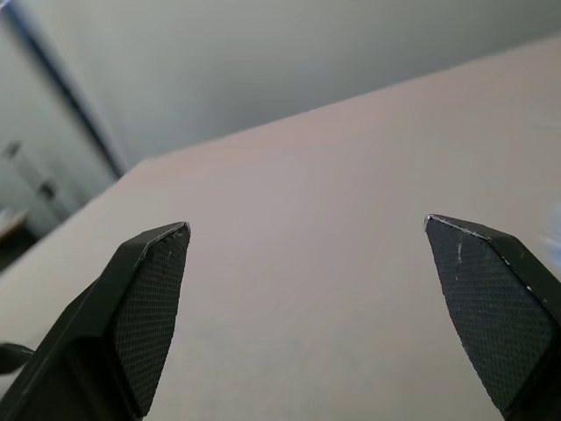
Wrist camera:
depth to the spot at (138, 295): 6.7 cm
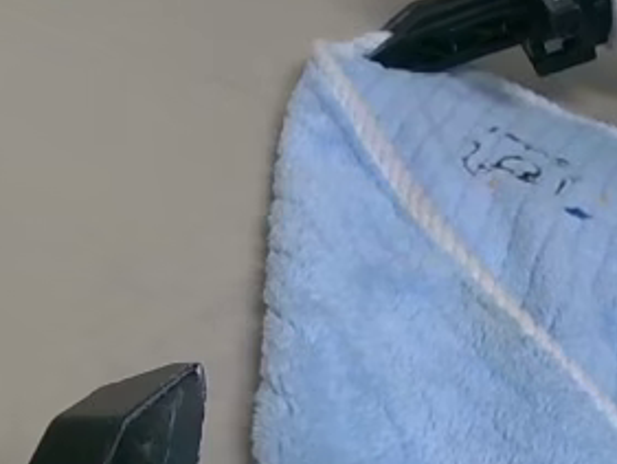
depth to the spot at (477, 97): 36.0 cm
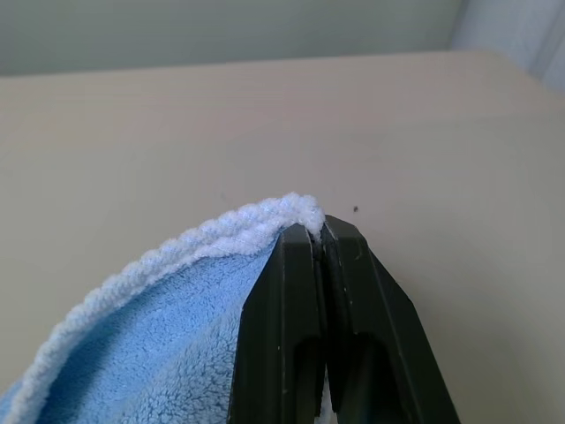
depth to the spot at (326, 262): 7.7 cm
